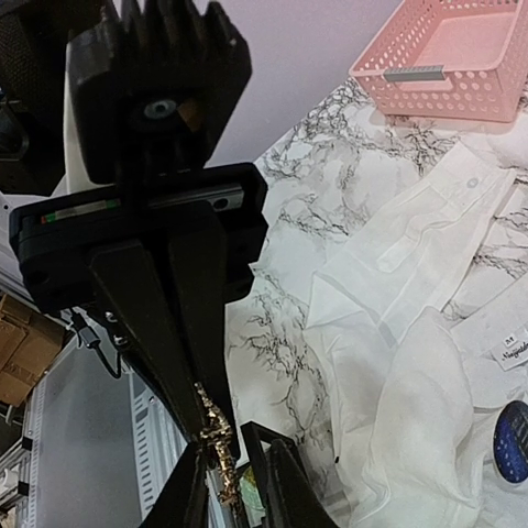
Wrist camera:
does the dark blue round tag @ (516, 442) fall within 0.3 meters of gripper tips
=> Yes
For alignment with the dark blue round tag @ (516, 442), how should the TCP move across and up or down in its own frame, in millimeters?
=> Right 142 millimeters, down 51 millimeters
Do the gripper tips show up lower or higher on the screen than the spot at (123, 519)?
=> Higher
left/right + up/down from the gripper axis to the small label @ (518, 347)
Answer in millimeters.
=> Right 208 millimeters, down 57 millimeters
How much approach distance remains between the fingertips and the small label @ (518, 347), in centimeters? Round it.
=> Approximately 10 centimeters
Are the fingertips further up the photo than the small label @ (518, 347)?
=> No
